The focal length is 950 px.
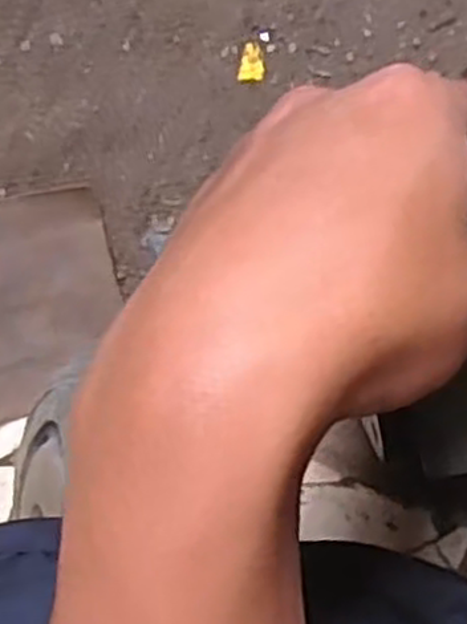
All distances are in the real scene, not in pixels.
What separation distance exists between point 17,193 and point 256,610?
30.7 cm

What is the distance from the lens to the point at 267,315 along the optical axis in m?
0.188

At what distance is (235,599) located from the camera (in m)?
0.182

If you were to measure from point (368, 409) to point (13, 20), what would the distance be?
0.323 meters

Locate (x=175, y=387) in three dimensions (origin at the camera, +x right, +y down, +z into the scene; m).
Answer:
(-0.011, 0.015, 0.182)

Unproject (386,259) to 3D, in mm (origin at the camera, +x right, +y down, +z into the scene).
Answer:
(31, -10, 198)

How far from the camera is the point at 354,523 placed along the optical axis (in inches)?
17.67

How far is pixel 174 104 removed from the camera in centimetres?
45.5

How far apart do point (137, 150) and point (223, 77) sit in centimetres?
5.3

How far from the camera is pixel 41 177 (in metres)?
0.451

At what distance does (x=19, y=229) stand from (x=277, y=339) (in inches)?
11.40

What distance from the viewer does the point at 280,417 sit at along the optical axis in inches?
7.16

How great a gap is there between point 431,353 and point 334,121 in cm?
6.0

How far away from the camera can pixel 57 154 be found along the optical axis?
452 millimetres

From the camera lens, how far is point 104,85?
45.5 cm

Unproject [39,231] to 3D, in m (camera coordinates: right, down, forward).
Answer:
(-0.091, -0.037, 0.449)

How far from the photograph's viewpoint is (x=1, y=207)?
449 mm
